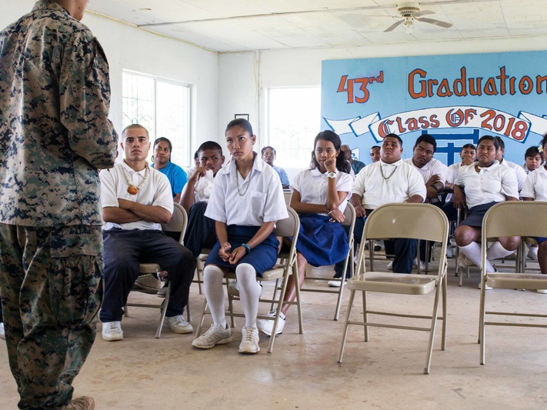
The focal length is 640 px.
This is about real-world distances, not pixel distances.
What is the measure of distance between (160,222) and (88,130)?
222 cm

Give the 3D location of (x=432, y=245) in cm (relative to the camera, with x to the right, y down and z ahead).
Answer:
(171, 44, 687)

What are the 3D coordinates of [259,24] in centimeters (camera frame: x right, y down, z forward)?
(-19, -251, 892)

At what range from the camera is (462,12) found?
812 centimetres

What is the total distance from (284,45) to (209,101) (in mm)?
1598

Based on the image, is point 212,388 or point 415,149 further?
point 415,149

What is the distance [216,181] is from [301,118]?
714 cm

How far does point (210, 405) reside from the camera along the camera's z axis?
2761mm

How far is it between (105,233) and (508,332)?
2.66m

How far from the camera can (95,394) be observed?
2.91m

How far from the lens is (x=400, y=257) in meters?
5.67

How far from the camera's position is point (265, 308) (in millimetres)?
4697

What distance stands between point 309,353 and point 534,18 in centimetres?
667

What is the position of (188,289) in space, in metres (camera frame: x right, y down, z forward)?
(-0.56, 0.55, 4.18)

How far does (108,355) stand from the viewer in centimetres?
353

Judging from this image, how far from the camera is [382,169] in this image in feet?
20.2

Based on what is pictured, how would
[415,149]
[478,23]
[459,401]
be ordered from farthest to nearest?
[478,23]
[415,149]
[459,401]

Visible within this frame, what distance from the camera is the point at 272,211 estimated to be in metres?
3.83

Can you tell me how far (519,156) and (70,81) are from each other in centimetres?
882

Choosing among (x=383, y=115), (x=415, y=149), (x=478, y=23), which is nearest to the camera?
(x=415, y=149)

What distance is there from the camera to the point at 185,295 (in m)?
4.17

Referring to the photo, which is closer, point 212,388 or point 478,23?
point 212,388
